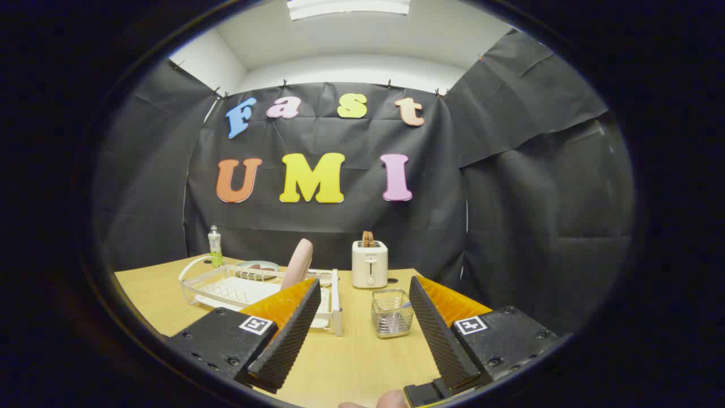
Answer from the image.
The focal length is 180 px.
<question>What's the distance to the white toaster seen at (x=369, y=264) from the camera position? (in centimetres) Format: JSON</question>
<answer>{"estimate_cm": 55.6}</answer>
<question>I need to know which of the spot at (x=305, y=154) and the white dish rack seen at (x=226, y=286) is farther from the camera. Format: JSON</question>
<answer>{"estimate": "spot at (x=305, y=154)"}</answer>
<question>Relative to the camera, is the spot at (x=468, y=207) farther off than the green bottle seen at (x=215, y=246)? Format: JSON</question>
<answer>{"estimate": true}</answer>
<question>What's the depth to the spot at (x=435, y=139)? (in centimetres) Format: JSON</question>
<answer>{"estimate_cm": 101.6}</answer>
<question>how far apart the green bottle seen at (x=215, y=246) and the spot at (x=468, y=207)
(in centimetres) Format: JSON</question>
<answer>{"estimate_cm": 131.8}</answer>
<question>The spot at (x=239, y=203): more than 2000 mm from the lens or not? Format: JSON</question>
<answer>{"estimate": false}</answer>
